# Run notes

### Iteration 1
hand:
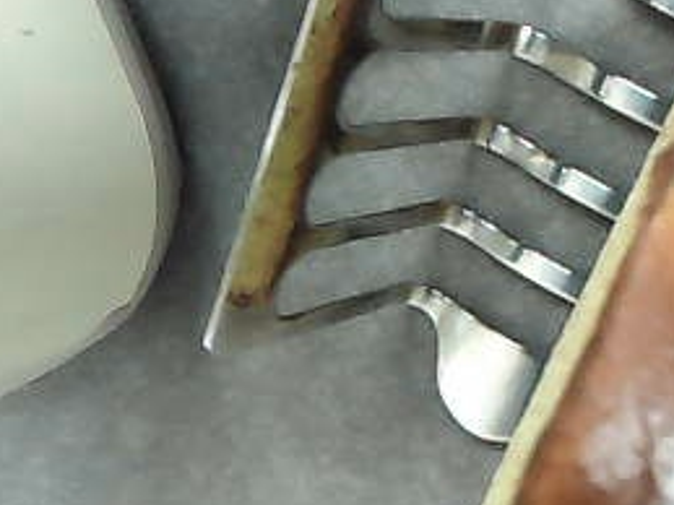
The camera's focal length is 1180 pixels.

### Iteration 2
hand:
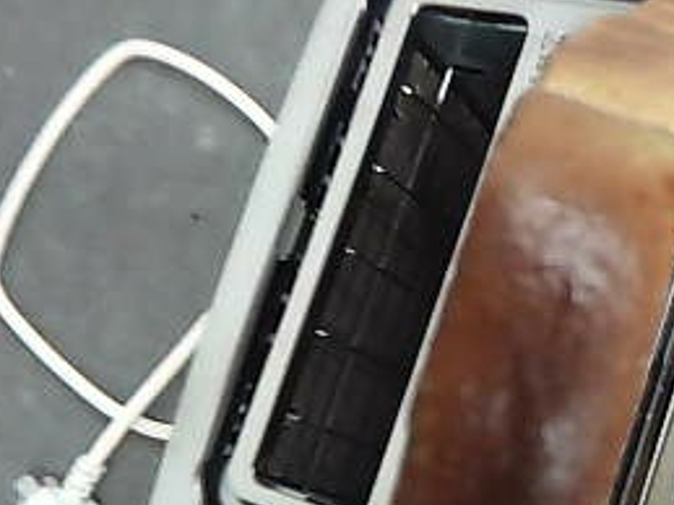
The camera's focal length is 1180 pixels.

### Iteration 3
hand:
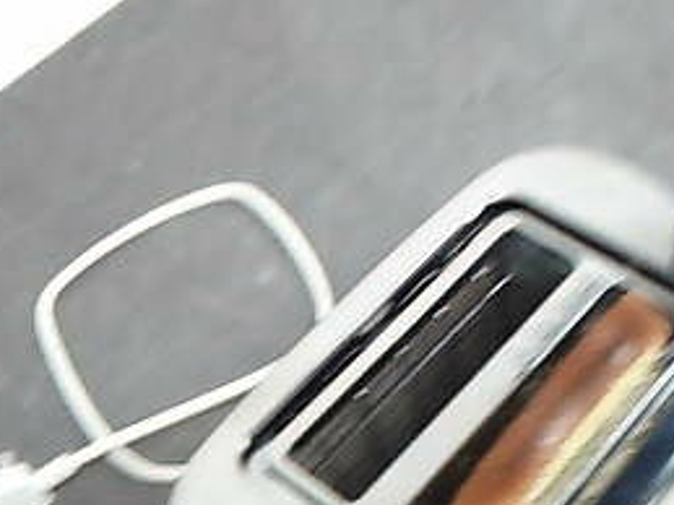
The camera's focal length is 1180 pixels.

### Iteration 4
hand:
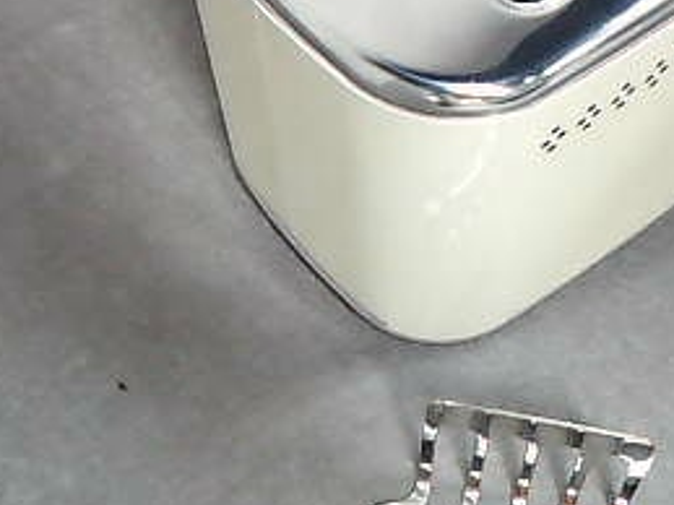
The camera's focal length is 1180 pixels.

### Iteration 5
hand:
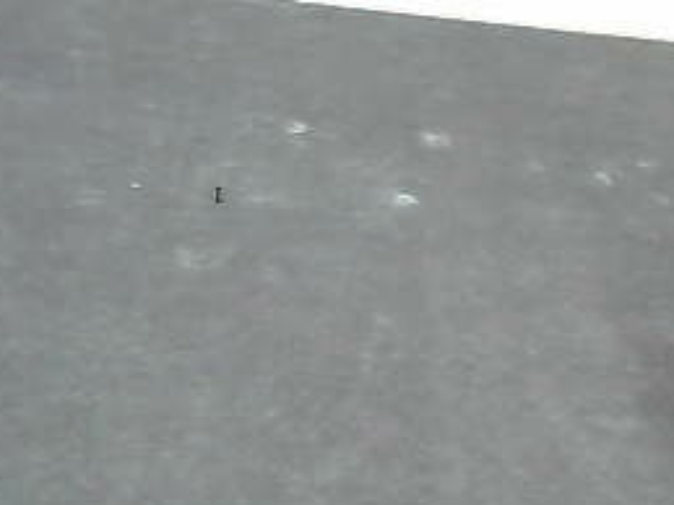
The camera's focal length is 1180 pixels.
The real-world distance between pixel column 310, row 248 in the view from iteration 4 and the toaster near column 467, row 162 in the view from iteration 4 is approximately 13.6cm.
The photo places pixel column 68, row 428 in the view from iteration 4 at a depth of 47.0cm.
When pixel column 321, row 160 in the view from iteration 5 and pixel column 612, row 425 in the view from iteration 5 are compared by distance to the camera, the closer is pixel column 612, row 425 in the view from iteration 5.
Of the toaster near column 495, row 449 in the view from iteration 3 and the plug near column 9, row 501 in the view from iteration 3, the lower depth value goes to the toaster.
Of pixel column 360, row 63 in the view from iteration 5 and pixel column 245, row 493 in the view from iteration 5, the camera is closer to pixel column 245, row 493 in the view from iteration 5.
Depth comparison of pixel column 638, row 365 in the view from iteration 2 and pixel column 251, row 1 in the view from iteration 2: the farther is pixel column 251, row 1 in the view from iteration 2.
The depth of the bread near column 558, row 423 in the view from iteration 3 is 41.3cm.
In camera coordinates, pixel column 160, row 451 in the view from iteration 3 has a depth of 67.1cm.
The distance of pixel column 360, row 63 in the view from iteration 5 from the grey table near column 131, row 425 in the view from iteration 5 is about 34.3cm.
